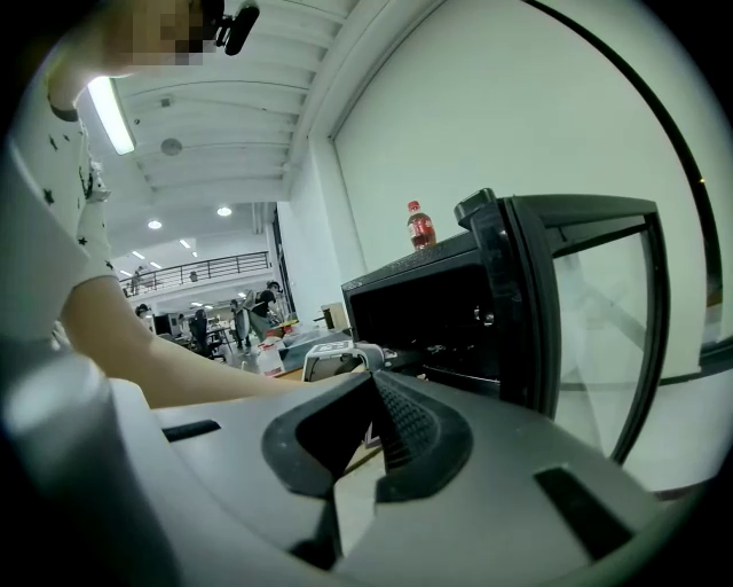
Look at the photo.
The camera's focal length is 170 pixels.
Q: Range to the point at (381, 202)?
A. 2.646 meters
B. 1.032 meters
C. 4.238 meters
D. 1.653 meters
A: B. 1.032 meters
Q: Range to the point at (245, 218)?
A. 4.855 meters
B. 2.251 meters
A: A. 4.855 meters
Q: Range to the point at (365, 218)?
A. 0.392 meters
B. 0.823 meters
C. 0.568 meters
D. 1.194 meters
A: D. 1.194 meters
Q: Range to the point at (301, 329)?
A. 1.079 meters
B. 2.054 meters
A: B. 2.054 meters
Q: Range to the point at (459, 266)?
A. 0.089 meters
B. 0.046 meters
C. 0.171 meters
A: C. 0.171 meters
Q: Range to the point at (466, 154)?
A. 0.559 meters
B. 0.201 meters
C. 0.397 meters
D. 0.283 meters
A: A. 0.559 meters
